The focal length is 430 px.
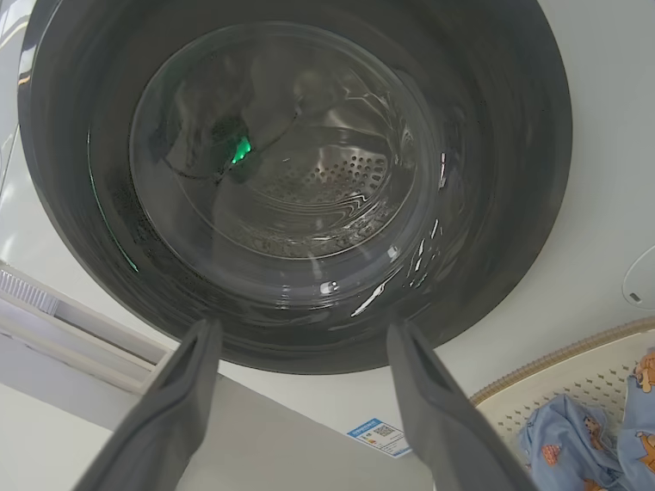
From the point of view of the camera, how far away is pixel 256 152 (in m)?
0.42

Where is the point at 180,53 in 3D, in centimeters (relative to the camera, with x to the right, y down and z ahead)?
(-11.7, -15.1, 33.2)

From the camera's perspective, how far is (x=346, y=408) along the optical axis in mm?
609

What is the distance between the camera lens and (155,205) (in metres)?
0.43

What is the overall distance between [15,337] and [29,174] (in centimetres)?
138.4

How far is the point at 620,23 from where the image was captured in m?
0.32

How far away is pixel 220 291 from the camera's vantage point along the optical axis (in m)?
0.48

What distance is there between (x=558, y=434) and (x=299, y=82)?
0.42 meters

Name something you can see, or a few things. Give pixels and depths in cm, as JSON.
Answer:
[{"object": "door", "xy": [500, 127], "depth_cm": 33.5}]

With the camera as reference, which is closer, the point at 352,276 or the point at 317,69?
the point at 317,69

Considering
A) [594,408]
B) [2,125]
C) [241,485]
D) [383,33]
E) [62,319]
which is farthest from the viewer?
[62,319]

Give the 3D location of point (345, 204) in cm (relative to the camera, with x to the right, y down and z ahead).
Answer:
(1.8, -4.3, 45.9)

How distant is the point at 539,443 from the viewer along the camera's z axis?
1.400 feet

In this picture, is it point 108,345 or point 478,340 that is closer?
point 478,340

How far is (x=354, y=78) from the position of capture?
36.8cm

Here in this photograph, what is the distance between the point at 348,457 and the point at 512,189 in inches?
24.60

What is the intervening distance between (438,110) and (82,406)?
157.6 centimetres

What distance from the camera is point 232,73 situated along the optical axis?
14.30 inches
